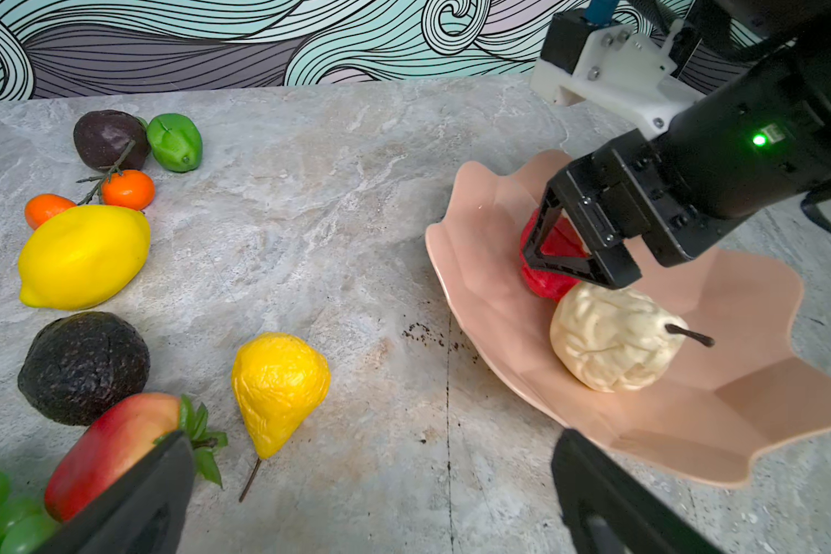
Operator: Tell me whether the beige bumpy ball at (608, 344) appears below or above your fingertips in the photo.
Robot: Above.
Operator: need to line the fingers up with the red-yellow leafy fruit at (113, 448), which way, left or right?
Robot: Left.
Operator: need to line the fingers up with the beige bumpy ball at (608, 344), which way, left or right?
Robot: Right.
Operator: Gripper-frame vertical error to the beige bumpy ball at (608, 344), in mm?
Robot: 65 millimeters down.
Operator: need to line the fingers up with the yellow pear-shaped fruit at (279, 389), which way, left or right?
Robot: Left.
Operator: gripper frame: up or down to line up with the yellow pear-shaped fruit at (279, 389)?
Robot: Down.
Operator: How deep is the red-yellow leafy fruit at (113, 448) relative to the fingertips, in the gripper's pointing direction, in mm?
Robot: Approx. 54 millimeters.
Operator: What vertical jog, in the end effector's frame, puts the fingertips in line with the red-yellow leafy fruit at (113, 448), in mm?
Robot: 75 millimeters down.
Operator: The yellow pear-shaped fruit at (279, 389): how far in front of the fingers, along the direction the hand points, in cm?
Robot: Approx. 8.3 centimeters.
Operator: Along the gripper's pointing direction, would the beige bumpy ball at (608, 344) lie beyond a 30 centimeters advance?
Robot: No.
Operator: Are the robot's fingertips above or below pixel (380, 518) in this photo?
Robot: Above.
